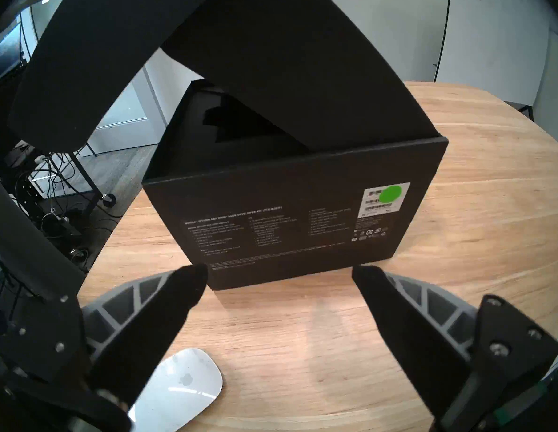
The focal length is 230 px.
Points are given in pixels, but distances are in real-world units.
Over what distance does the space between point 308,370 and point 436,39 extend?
231.0cm

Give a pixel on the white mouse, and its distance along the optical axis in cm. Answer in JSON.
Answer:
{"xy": [179, 388], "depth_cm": 17.5}

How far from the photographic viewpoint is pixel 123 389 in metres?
0.053

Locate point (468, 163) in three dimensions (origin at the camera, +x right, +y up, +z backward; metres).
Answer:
(0.338, 0.091, -0.360)

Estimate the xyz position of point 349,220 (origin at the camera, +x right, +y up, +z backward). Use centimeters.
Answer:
(5.9, -0.4, -19.0)

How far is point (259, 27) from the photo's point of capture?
0.083 m

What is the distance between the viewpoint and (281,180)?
0.147 meters

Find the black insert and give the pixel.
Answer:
(241, 132)

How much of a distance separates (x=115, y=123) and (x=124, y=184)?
0.732m

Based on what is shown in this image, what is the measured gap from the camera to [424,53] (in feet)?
5.021

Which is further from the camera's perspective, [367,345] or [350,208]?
[367,345]

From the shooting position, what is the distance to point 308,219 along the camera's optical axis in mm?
181

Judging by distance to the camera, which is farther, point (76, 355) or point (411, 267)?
point (411, 267)

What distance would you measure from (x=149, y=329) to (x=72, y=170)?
258.1 cm

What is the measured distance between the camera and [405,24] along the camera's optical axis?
1.395 m

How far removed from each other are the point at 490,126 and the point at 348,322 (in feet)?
1.948

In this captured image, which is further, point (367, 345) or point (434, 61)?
point (434, 61)

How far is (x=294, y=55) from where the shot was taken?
9.4cm

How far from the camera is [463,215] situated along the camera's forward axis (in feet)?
0.943
